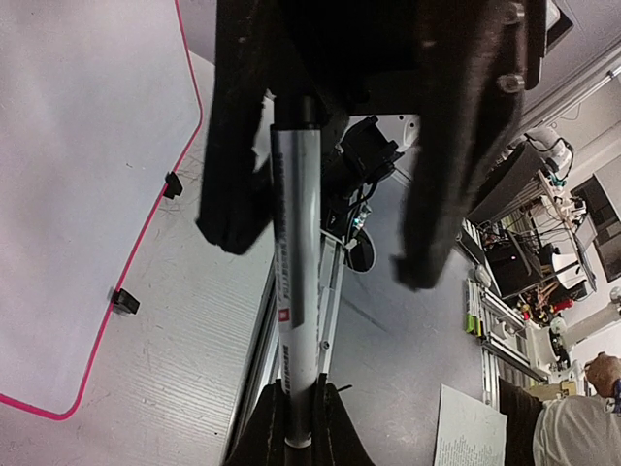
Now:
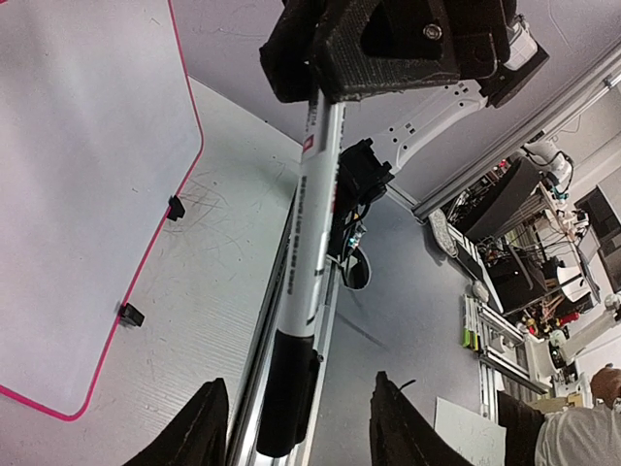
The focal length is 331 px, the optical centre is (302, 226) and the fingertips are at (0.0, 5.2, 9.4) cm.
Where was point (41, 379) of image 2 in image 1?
[27, 377]
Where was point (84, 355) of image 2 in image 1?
[75, 349]
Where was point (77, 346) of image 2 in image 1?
[66, 338]
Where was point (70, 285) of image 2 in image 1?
[58, 272]
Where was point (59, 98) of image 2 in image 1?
[50, 65]
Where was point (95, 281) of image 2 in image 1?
[86, 265]
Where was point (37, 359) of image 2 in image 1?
[23, 356]
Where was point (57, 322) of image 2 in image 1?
[45, 313]
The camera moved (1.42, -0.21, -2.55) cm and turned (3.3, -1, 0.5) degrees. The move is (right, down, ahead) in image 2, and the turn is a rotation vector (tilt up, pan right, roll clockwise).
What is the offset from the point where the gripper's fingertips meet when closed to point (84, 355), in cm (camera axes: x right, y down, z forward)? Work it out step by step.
Match in image 1: (75, 349)
Lens distortion: too large to triangulate
Depth ≈ 24.0 cm
Right of the camera ≈ -19.7 cm
Down from the camera ≈ 11.7 cm
From the fingertips = (right, down, depth) − fingertips = (-19.7, 11.7, 24.0) − (0.0, 5.2, 9.4) = (-19.7, 6.5, 14.6) cm
Between the fingers? no
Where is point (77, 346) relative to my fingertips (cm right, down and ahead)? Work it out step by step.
Match in image 1: (66, 338)
Lens distortion: too large to triangulate
Depth ≈ 23.2 cm
Right of the camera ≈ -19.8 cm
Down from the camera ≈ 10.5 cm
From the fingertips = (right, down, depth) − fingertips = (-19.8, 10.5, 23.2) − (0.0, 5.2, 9.4) = (-19.8, 5.3, 13.8) cm
Between the fingers? no
